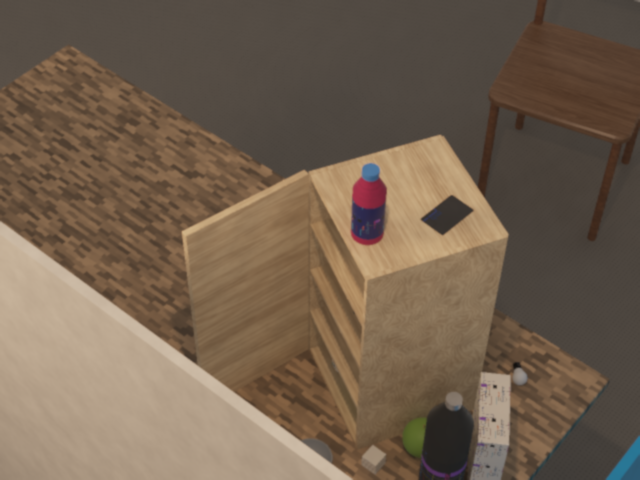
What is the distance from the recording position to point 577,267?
3.76m

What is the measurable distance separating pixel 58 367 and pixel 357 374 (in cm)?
58.4

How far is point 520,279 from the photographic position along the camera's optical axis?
3726 millimetres

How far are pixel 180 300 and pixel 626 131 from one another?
1.51 m

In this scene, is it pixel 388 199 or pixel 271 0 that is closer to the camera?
pixel 388 199

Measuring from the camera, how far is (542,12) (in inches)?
148.67

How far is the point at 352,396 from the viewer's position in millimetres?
2366

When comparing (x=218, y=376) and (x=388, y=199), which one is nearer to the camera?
(x=388, y=199)

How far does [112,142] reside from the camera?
9.938 ft

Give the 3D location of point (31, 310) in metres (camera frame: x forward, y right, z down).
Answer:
(2.207, -0.530, 0.129)

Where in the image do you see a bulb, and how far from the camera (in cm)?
[519, 374], 254.2 cm

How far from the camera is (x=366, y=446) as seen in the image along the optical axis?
2.46 meters

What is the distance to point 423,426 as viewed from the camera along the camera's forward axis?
2398 mm

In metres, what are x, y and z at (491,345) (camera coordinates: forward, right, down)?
(2.628, 0.375, 0.231)

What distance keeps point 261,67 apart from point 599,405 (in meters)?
1.76

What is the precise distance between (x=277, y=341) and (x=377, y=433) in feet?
0.93

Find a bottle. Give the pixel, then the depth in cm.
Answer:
[446,440], 219.8 cm

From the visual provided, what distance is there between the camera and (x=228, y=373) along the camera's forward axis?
2478 mm

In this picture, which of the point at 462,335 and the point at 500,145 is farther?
the point at 500,145
